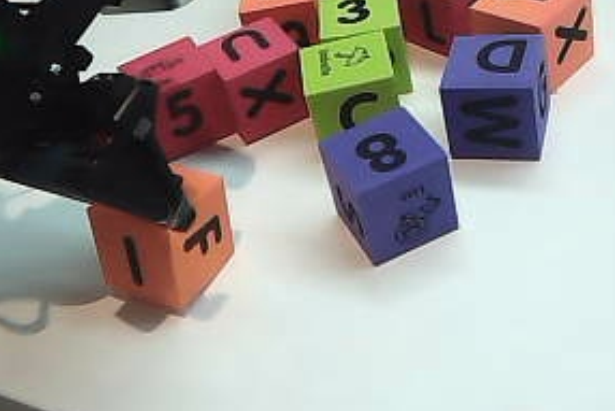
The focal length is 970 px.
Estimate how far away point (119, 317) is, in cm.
51.2
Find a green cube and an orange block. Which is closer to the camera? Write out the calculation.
Green cube: at (349, 72), depth ≈ 55.3 cm
Orange block: at (162, 265), depth ≈ 48.1 cm
Comparison: 48.1 < 55.3
Answer: orange block
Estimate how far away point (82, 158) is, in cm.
43.2
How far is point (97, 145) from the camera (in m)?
0.43
